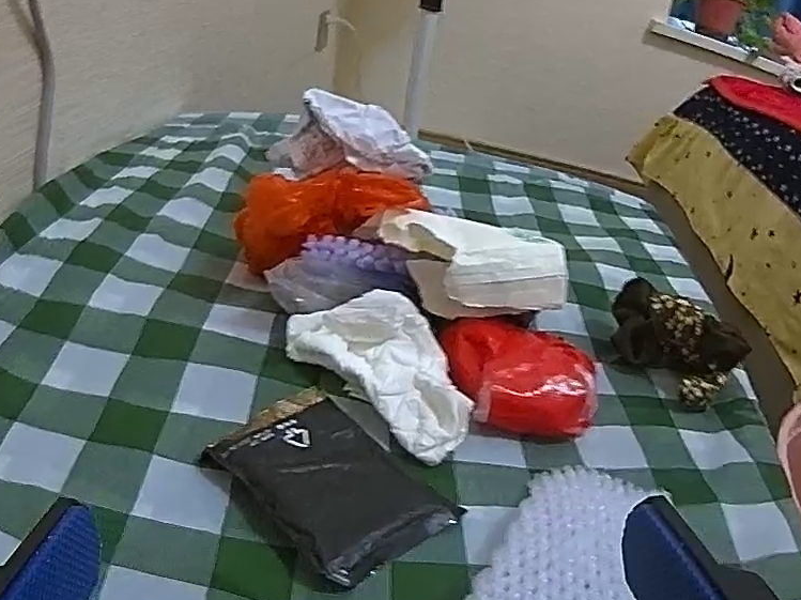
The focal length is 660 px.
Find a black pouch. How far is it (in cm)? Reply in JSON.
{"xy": [329, 500], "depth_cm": 23.8}
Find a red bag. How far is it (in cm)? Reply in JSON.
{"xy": [525, 377], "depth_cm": 29.5}
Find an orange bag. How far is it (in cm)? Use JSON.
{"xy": [306, 214], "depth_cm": 32.5}
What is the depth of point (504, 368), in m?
0.297
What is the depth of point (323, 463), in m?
0.253
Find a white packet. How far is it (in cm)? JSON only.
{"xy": [493, 267], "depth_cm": 30.8}
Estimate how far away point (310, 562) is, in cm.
21.4
